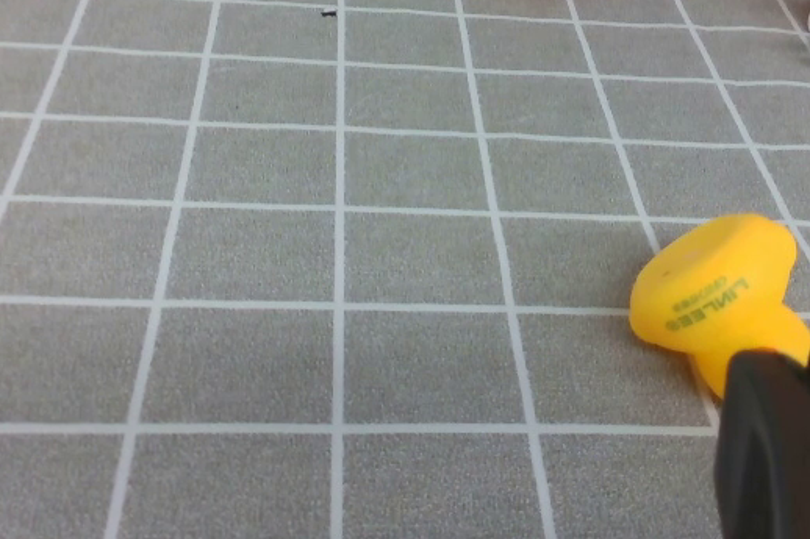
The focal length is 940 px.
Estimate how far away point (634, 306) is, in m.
0.261
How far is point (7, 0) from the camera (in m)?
0.368
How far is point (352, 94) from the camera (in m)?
0.345
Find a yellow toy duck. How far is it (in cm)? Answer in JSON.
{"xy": [713, 286], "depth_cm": 23.8}
